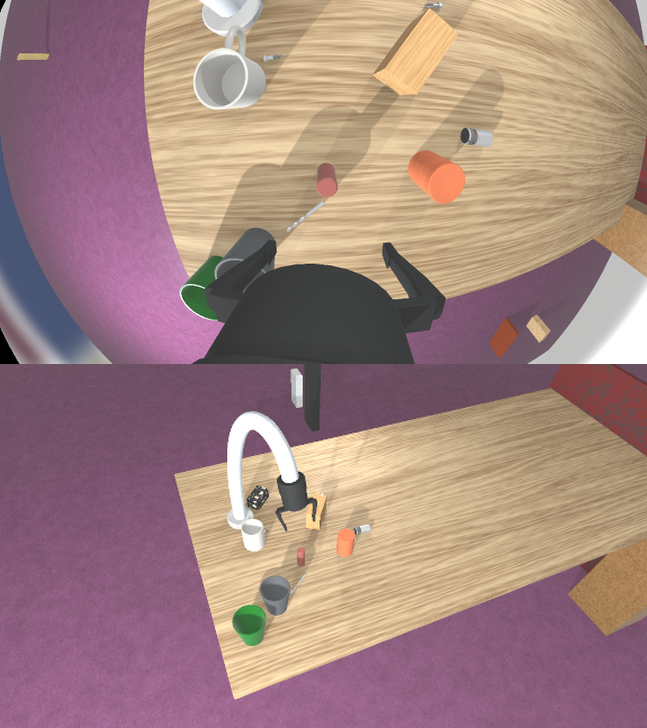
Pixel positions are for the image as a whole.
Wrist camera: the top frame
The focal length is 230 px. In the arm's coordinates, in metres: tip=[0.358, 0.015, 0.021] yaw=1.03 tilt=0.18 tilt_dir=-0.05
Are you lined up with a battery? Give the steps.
Battery: at (476, 137)
Spot straight below the gripper: (325, 189)
Gap right in the picture ≈ 0.228 m
Gap up in the picture ≈ 0.059 m
Picture right, in the arm's axes = (cos(yaw), sin(yaw)) = (cos(1.03), sin(1.03)) = (0.515, 0.857)
Picture up, in the arm's axes = (-sin(yaw), cos(yaw)) = (-0.857, 0.515)
Move = gap right × picture right + gap up × picture up = 0.228 × (0.515, 0.857) + 0.059 × (-0.857, 0.515) = (0.067, 0.226) m
New position = tip + move = (0.358, 0.015) + (0.067, 0.226) = (0.425, 0.241) m
Length of the move = √(0.067² + 0.226²) = 0.236 m
Lined up (within 0.02 m)? 0.236 ≥ 0.02, so no
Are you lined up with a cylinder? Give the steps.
Cylinder: at (326, 180)
Spot straight below the gripper: (325, 189)
Gap right in the picture ≈ 0.001 m
Gap up in the picture ≈ 0.011 m
Picture right, in the arm's axes = (cos(yaw), sin(yaw)) = (cos(1.03), sin(1.03)) = (0.515, 0.857)
Picture up, in the arm's axes = (-sin(yaw), cos(yaw)) = (-0.857, 0.515)
Move = gap right × picture right + gap up × picture up = 0.001 × (0.515, 0.857) + 0.011 × (-0.857, 0.515) = (-0.009, 0.007) m
New position = tip + move = (0.358, 0.015) + (-0.009, 0.007) = (0.349, 0.022) m
Length of the move = √((-0.009)² + 0.007²) = 0.011 m
Lined up (within 0.02 m)? 0.011 < 0.02, so yes
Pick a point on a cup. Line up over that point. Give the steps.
Cup: at (196, 293)
Spot straight below the gripper: (325, 189)
Gap right in the picture ≈ -0.236 m
Gap up in the picture ≈ -0.199 m
Picture right, in the arm's axes = (cos(yaw), sin(yaw)) = (cos(1.03), sin(1.03)) = (0.515, 0.857)
Picture up, in the arm's axes = (-sin(yaw), cos(yaw)) = (-0.857, 0.515)
Move = gap right × picture right + gap up × picture up = -0.236 × (0.515, 0.857) + (-0.199) × (-0.857, 0.515) = (0.049, -0.305) m
New position = tip + move = (0.358, 0.015) + (0.049, -0.305) = (0.407, -0.290) m
Length of the move = √(0.049² + (-0.305)²) = 0.309 m
Lined up before the move (within 0.02 m)? 0.309 ≥ 0.02, so no
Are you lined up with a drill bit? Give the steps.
Drill bit: at (306, 215)
Spot straight below the gripper: (325, 189)
Gap right in the picture ≈ -0.029 m
Gap up in the picture ≈ -0.066 m
Picture right, in the arm's axes = (cos(yaw), sin(yaw)) = (cos(1.03), sin(1.03)) = (0.515, 0.857)
Picture up, in the arm's axes = (-sin(yaw), cos(yaw)) = (-0.857, 0.515)
Move = gap right × picture right + gap up × picture up = -0.029 × (0.515, 0.857) + (-0.066) × (-0.857, 0.515) = (0.042, -0.059) m
New position = tip + move = (0.358, 0.015) + (0.042, -0.059) = (0.400, -0.044) m
Length of the move = √(0.042² + (-0.059)²) = 0.072 m
Lined up (within 0.02 m)? 0.072 ≥ 0.02, so no
